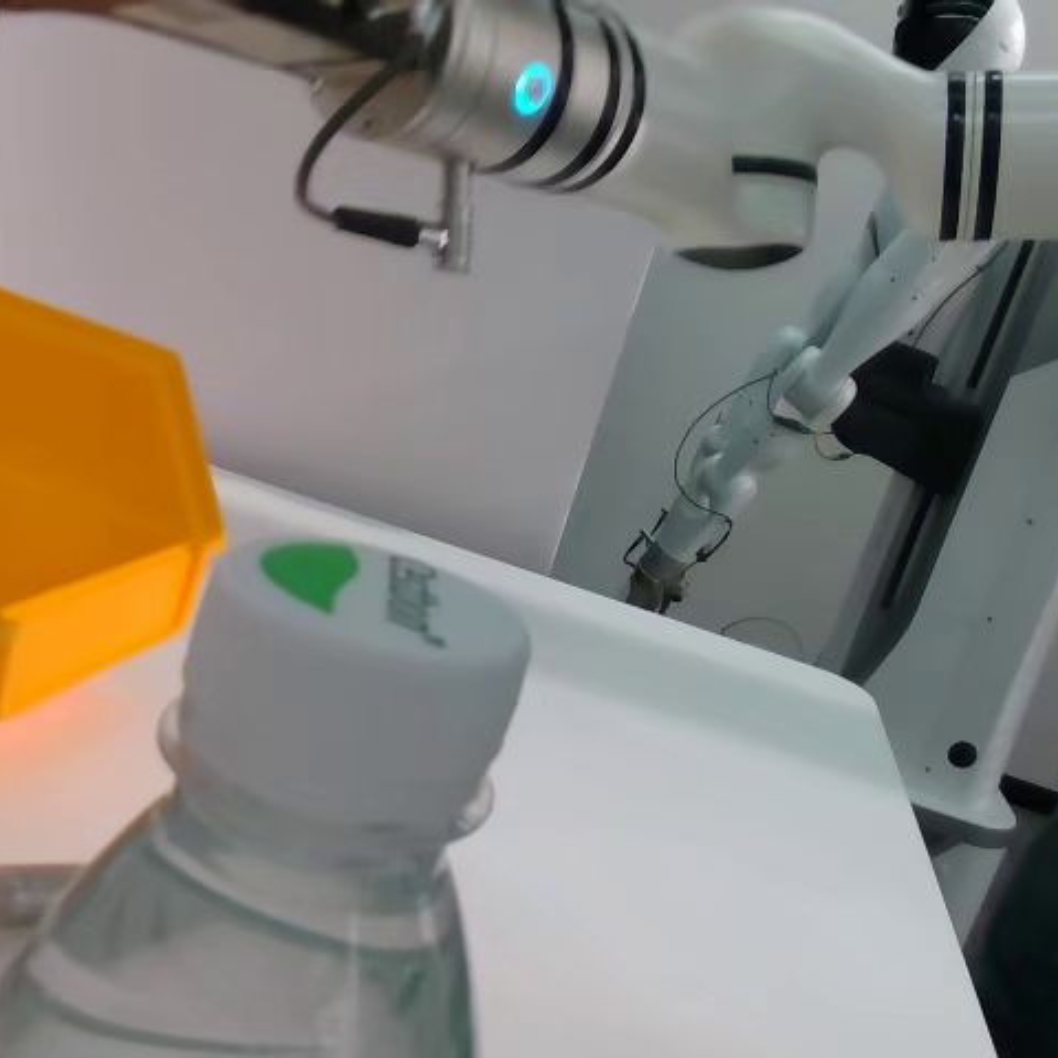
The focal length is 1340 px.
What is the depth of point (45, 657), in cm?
40.1
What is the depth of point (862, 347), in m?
1.902
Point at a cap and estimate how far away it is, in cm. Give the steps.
Location: (353, 677)
Opposite edges: (191, 645), (505, 727)
Size in pixels = sqrt((505 - 191)^2 + (727 - 645)^2) = 325 px
Real size ≈ 3.0 cm
Depth = focal length * real size / size in pixels = 1340 * 3.0 / 325 = 12.4 cm
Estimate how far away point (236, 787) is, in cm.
12.3
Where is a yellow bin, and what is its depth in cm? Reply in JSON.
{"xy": [69, 516], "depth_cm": 48.7}
